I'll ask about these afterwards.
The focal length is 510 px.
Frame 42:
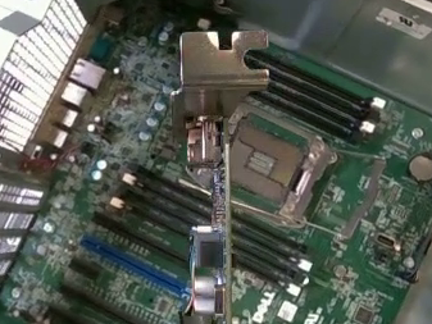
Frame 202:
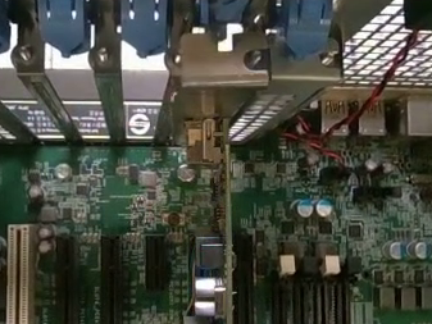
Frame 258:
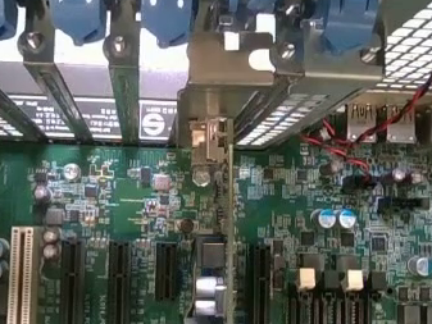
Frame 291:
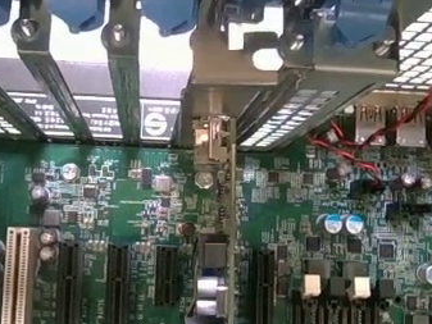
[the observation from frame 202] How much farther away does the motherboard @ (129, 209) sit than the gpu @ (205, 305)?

About 10.5 centimetres.

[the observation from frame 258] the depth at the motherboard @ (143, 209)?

It's about 22.6 centimetres away.

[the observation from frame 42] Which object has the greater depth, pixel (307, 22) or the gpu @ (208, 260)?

That would be pixel (307, 22).

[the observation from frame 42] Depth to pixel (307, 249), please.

Close to 39.1 centimetres.

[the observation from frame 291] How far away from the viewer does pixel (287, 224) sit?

Approximately 22.7 centimetres.

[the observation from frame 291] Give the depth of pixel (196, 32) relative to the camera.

11.9 centimetres.

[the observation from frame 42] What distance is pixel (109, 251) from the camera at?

38.5 centimetres.

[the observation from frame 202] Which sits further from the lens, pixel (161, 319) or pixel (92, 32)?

That's pixel (161, 319).

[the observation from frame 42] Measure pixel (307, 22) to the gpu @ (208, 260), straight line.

It comes to 26.4 centimetres.

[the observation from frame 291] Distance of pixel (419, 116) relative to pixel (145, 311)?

Approximately 14.4 centimetres.

